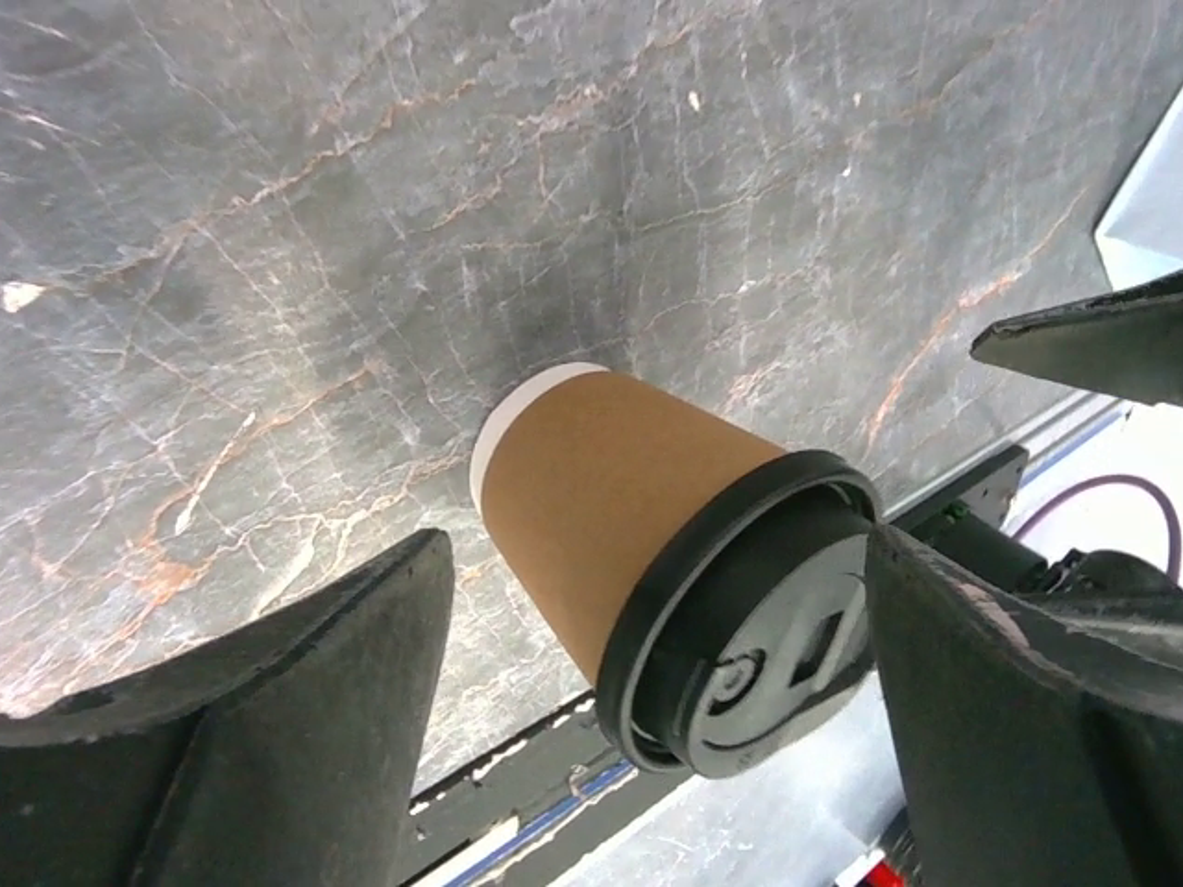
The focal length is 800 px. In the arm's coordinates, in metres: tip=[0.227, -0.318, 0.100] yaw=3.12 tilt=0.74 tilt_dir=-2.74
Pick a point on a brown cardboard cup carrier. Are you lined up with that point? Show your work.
Brown cardboard cup carrier: pixel (677, 531)
Where the gripper would land if lowered straight down: (429, 365)
Error right in the picture ≈ 0.015 m
Error up in the picture ≈ -0.012 m
Picture right, in the arm's axes = (cos(yaw), sin(yaw)) = (cos(3.12), sin(3.12)) = (-1.000, 0.022)
Picture up, in the arm's axes = (-sin(yaw), cos(yaw)) = (-0.022, -1.000)
Move = error right × picture right + error up × picture up = 0.015 × (-1.000, 0.022) + (-0.012) × (-0.022, -1.000) = (-0.015, 0.012) m
Goal = tip + move = (0.227, -0.318) + (-0.015, 0.012) = (0.212, -0.306) m
Distance to move = √((-0.015)² + 0.012²) = 0.019 m
Lined up (within 0.02 m)? 0.019 < 0.02, so yes
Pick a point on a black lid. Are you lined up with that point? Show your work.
Black lid: pixel (736, 655)
Where the gripper would land if lowered straight down: (429, 365)
Error right in the picture ≈ 0.013 m
Error up in the picture ≈ -0.031 m
Picture right, in the arm's axes = (cos(yaw), sin(yaw)) = (cos(3.12), sin(3.12)) = (-1.000, 0.022)
Picture up, in the arm's axes = (-sin(yaw), cos(yaw)) = (-0.022, -1.000)
Move = error right × picture right + error up × picture up = 0.013 × (-1.000, 0.022) + (-0.031) × (-0.022, -1.000) = (-0.012, 0.031) m
Goal = tip + move = (0.227, -0.318) + (-0.012, 0.031) = (0.215, -0.287) m
Distance to move = √((-0.012)² + 0.031²) = 0.033 m
Lined up (within 0.02 m)? 0.033 ≥ 0.02, so no
